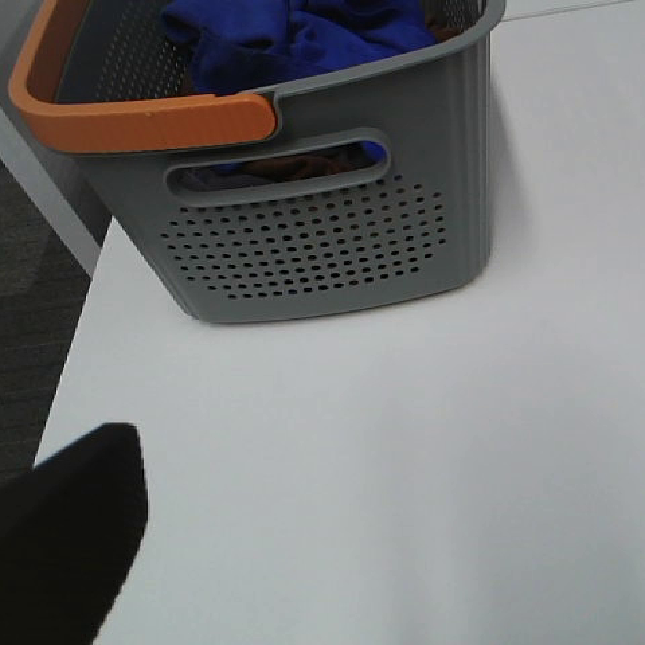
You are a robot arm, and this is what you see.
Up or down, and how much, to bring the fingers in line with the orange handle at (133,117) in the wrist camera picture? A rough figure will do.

In the gripper's frame, the orange handle at (133,117) sits relative to its pointing line, up or down, at 0.04 m up.

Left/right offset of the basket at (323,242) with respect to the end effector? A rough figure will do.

The lateral shift required before the jaws line up with the basket at (323,242) is 0.04 m left.

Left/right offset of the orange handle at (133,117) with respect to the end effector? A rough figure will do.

The left-right offset of the orange handle at (133,117) with respect to the end effector is 0.12 m left.

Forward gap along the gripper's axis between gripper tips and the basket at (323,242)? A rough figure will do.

The forward distance from the fingertips along the approach axis to the basket at (323,242) is 0.29 m.

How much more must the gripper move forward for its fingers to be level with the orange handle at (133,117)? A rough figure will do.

In the gripper's forward direction, the gap from the tips to the orange handle at (133,117) measures 0.23 m.

